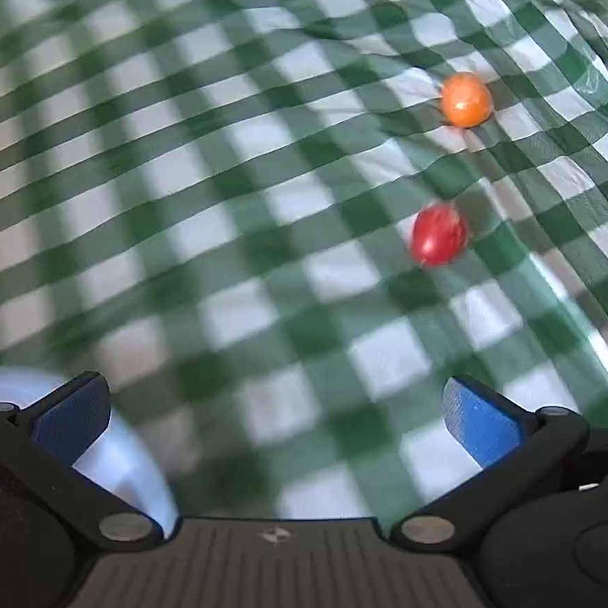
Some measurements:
[request] Using the usual image convention with the origin at the top-left corner, which has a greater row index: the small orange fruit near (466,100) or the small red fruit near (439,235)?
[reply] The small red fruit
[request] Picture a shutter sliding down over the image from the top. Which gets covered first: the small red fruit near (439,235) or the small orange fruit near (466,100)?
[reply] The small orange fruit
[request] Dragging the green checked cloth near (157,103) to the left in the image: toward the centre or away from the centre?
[reply] Away from the centre
